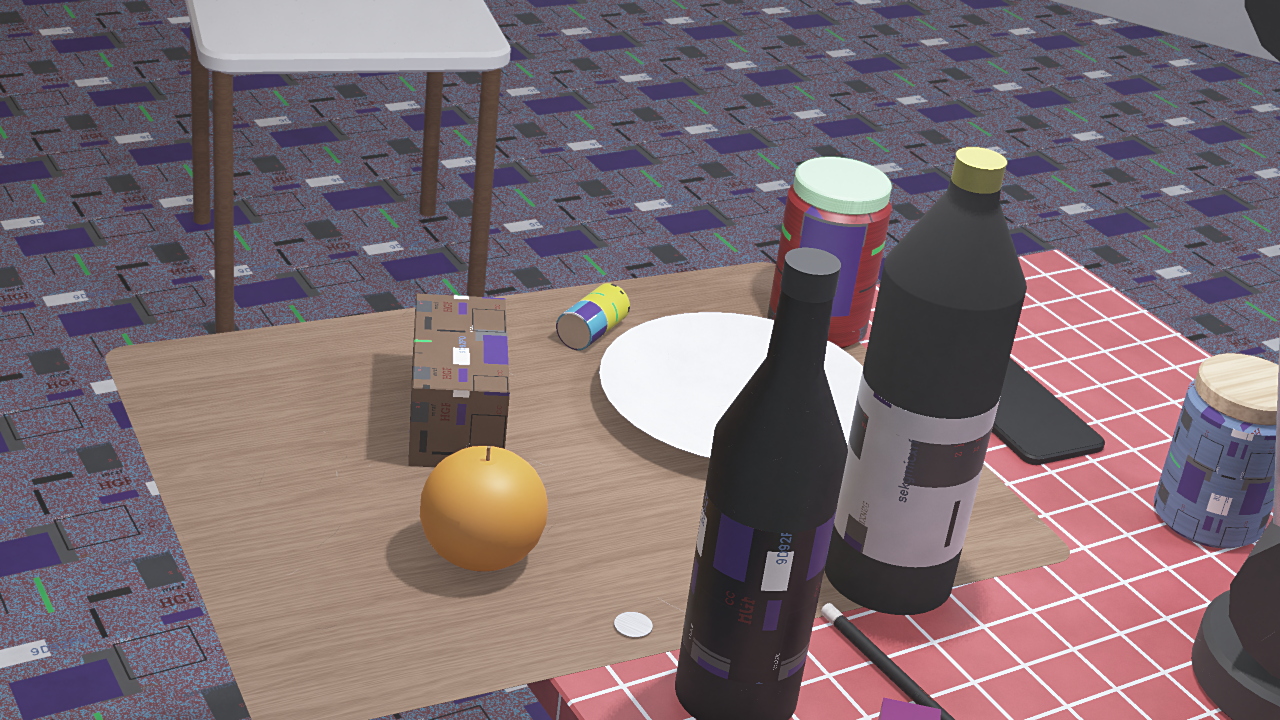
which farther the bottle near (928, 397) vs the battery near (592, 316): battery
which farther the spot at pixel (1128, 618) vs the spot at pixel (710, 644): spot at pixel (1128, 618)
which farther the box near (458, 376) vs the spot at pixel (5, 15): spot at pixel (5, 15)
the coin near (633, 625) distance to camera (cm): 117.0
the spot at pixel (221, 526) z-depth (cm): 121.4
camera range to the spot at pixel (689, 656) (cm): 109.5
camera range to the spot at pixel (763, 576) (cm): 103.7
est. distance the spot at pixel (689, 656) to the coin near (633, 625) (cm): 8.3
